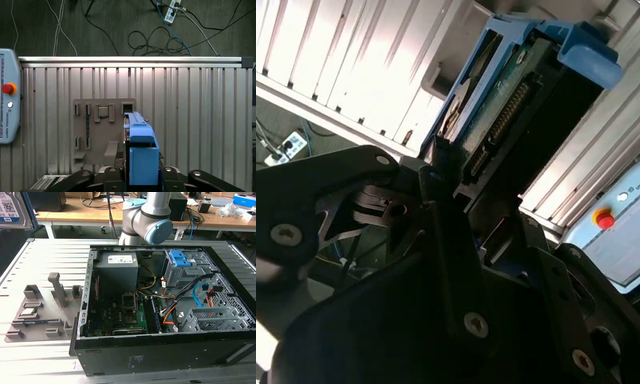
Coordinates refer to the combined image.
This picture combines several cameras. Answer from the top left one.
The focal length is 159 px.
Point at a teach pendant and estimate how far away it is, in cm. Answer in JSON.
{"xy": [6, 100], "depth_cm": 48.9}
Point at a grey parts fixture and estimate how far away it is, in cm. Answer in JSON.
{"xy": [101, 132], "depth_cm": 52.4}
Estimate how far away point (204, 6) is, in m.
1.370
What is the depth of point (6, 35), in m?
1.376
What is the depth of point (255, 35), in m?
1.383
